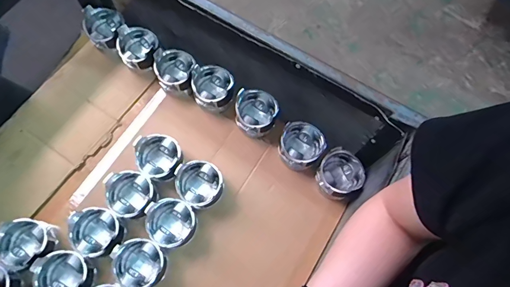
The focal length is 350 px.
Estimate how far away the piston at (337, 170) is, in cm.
68.8
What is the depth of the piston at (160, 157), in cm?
68.2
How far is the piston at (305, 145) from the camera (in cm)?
70.9
